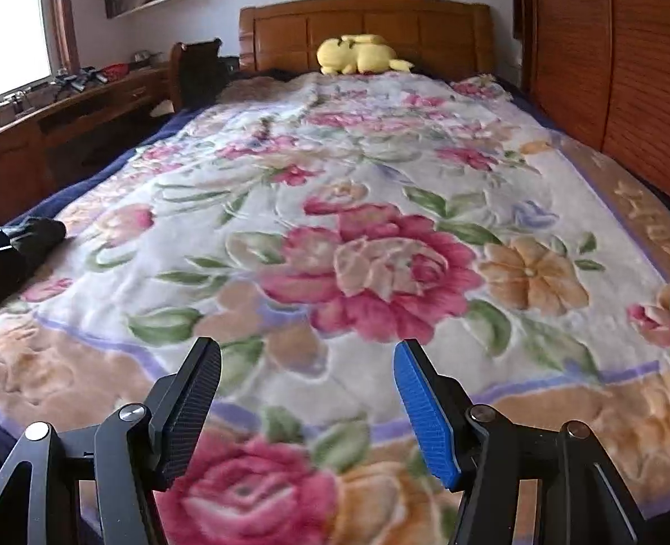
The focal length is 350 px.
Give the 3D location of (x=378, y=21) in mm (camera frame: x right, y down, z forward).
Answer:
(263, -1343, 1612)

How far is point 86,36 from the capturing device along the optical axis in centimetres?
145.2

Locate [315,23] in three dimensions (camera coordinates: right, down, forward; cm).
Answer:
(-8.5, -135.5, 165.0)

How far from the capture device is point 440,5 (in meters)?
1.522

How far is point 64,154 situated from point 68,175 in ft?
0.350

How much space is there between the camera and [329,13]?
1.610 metres

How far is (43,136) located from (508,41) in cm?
239.8

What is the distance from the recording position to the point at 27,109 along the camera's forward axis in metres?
1.132

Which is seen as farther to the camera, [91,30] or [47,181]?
[91,30]

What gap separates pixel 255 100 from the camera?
5.068 feet

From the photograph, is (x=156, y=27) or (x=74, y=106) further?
(x=156, y=27)

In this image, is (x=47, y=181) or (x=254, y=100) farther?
(x=254, y=100)

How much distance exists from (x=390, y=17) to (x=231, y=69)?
3.152 ft

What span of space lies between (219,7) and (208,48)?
0.345 m

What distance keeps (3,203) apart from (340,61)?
164.8 cm

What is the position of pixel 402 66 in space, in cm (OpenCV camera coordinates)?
(35.9, -103.2, 160.9)

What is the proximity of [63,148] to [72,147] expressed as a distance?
0.060 meters

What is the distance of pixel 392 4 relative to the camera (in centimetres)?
155.4

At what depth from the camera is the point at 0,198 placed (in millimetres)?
891

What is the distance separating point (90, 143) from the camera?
1.422 m

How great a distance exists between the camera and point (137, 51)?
1.754m
